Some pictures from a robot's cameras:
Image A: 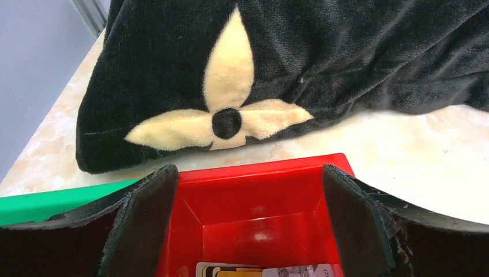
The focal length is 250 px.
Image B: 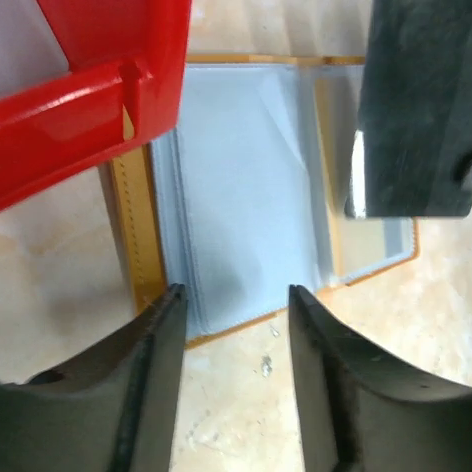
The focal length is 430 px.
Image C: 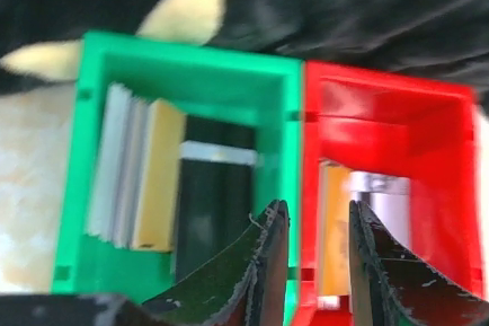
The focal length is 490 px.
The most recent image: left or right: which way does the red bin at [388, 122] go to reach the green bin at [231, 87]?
Left.

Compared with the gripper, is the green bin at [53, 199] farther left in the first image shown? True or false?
True.

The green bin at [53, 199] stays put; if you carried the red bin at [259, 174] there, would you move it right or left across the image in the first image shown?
Left.

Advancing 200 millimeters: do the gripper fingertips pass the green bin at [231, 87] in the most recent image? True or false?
True.

